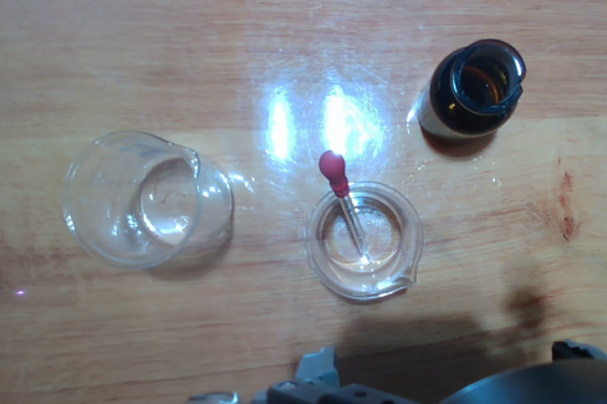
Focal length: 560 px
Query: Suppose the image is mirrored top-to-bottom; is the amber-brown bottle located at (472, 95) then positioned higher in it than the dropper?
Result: No
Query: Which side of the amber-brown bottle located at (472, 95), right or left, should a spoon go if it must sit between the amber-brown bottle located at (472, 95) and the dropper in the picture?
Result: Left
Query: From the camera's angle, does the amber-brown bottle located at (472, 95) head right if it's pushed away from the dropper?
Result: Yes
